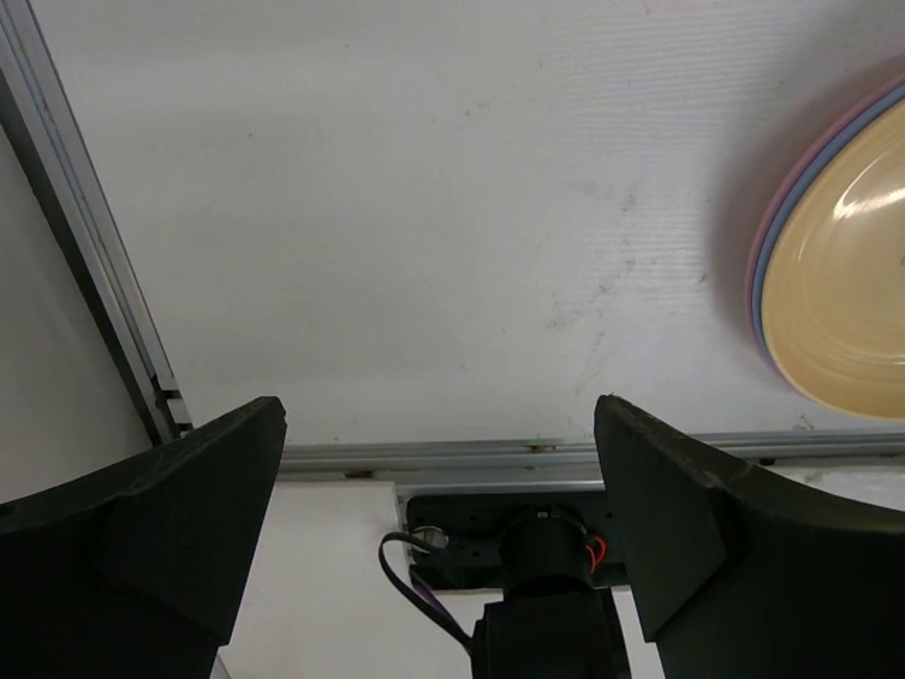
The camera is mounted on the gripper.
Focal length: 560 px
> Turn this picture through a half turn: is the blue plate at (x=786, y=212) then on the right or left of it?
left
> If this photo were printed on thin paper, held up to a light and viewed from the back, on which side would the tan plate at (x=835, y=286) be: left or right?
left
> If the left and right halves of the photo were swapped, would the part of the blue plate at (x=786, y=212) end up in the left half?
yes
